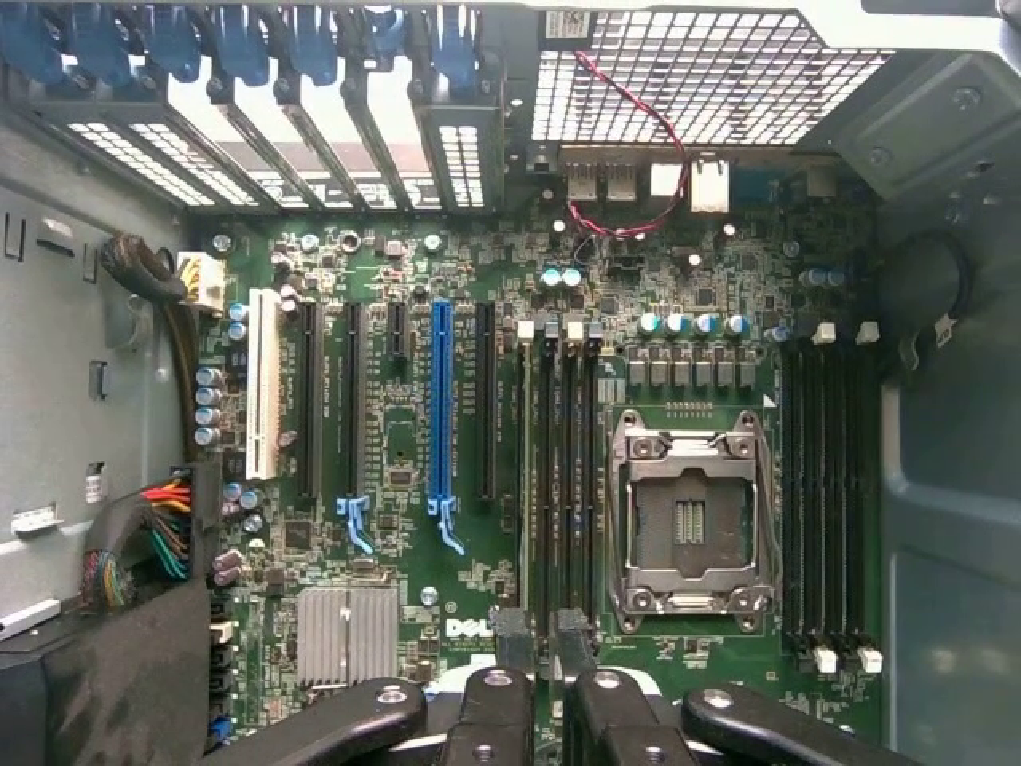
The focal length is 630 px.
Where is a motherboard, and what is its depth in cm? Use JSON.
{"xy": [476, 418], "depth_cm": 29.3}
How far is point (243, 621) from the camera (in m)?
0.291
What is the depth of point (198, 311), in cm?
29.3
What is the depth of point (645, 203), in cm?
28.6
